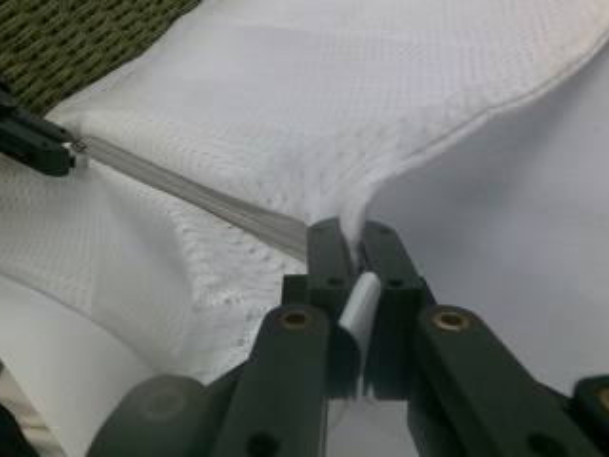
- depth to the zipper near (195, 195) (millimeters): 196
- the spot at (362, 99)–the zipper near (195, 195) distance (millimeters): 133
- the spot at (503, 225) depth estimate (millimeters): 184
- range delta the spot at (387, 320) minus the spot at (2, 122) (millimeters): -161
